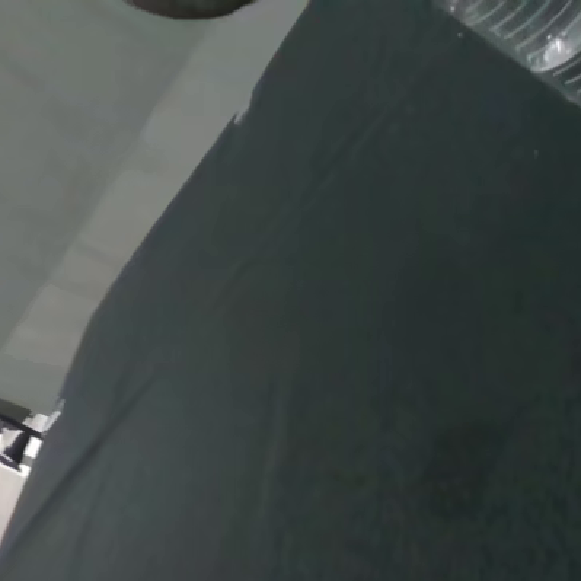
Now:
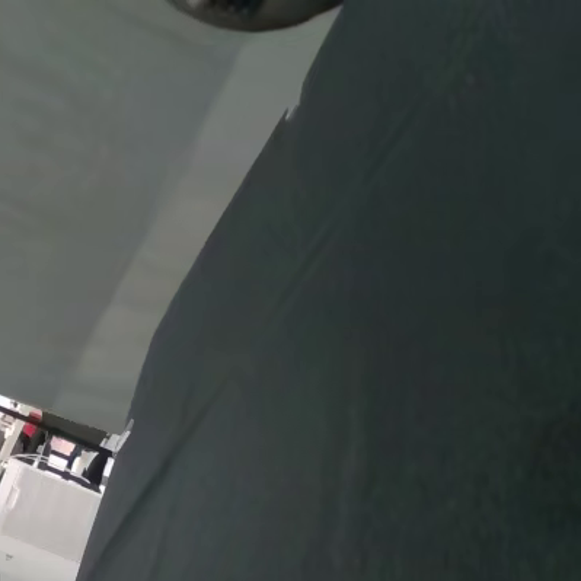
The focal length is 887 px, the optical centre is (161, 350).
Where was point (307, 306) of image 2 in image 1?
[244, 306]
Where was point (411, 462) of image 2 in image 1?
[327, 456]
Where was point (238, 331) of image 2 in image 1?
[175, 323]
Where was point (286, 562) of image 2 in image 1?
[206, 541]
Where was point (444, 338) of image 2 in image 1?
[366, 347]
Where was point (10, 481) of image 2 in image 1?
out of view
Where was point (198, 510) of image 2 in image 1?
[126, 490]
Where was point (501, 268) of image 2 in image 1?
[420, 289]
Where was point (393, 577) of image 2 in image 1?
[303, 557]
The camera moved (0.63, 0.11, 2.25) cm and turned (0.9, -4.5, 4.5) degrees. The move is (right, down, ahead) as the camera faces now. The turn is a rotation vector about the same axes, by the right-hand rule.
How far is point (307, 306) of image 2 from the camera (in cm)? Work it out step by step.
Same point in image 1: (244, 306)
Lens distortion: small
With the camera's turn undone = (244, 306) rotated by (-0.9, 4.5, -4.5) degrees = (312, 310)
Parallax in x = 312 - 307 = 5 px, too small to triangulate
Estimated depth ~ 44.1 cm
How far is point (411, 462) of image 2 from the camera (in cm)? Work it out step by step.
Same point in image 1: (327, 456)
Lens distortion: small
With the camera's turn undone = (327, 456) rotated by (-0.9, 4.5, -4.5) degrees = (409, 456)
Parallax in y = 456 - 462 = -6 px, too small to triangulate
Estimated depth ~ 26.5 cm
